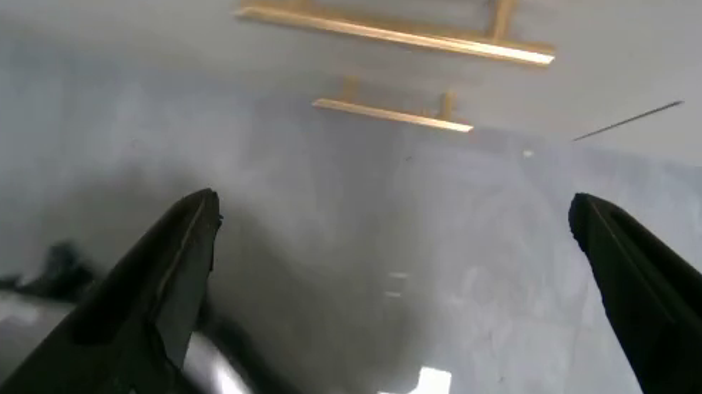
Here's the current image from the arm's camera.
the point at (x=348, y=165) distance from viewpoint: 61.0 cm.
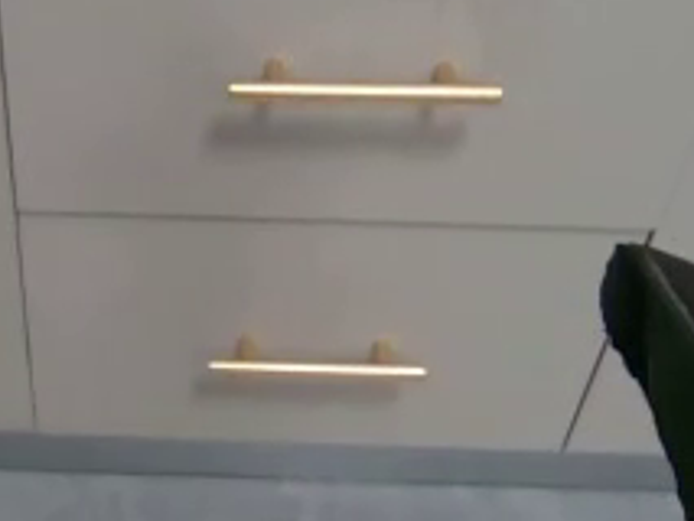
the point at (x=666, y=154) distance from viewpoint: 69.6 cm.
